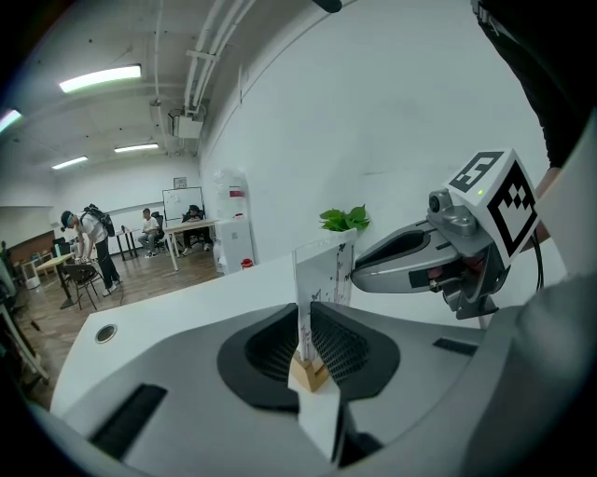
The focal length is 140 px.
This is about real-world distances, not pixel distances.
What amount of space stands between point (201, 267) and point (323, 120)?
2540 millimetres

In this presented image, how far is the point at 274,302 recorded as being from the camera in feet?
1.004

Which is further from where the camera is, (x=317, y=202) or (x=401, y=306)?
(x=317, y=202)

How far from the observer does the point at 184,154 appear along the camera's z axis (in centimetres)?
325.5

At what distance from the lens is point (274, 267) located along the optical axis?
47.2 cm

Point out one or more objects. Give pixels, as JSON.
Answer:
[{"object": "clear card", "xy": [325, 271]}]

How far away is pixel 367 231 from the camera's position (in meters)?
0.508

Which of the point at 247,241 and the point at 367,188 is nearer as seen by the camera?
the point at 367,188

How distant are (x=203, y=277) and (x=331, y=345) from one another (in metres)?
2.260

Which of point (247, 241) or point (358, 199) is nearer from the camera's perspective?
point (358, 199)

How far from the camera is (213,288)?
0.344 meters

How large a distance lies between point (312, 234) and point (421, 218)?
0.479 metres

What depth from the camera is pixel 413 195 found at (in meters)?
0.370

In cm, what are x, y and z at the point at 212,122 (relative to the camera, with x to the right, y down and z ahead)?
(-172.3, -221.3, 201.9)

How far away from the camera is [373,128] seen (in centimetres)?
40.5

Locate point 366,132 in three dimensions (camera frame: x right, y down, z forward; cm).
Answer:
(24.1, -38.7, 42.9)

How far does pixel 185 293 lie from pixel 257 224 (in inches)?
35.40

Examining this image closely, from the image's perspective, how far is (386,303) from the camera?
1.024 ft
